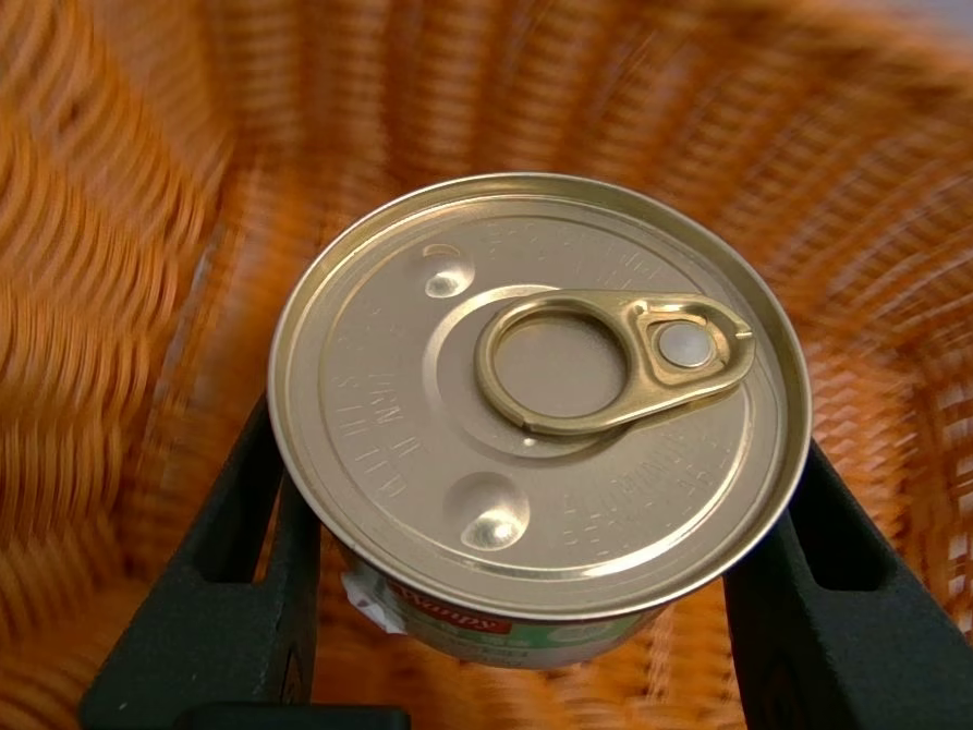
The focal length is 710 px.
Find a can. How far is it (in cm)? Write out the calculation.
Position in the image: (542, 385)
Edge pixels: (317, 514), (771, 294)
Span in the image = sqrt((771 - 317)^2 + (514 - 294)^2) = 504 px
Physical span ≈ 7.0 cm
Depth = focal length * physical span / span in the image = 710 * 7.0 / 504 = 9.9 cm
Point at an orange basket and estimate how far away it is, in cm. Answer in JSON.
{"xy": [81, 170], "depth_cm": 16.1}
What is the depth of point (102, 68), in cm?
16.2
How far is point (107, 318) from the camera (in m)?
0.17
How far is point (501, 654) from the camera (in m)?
0.10
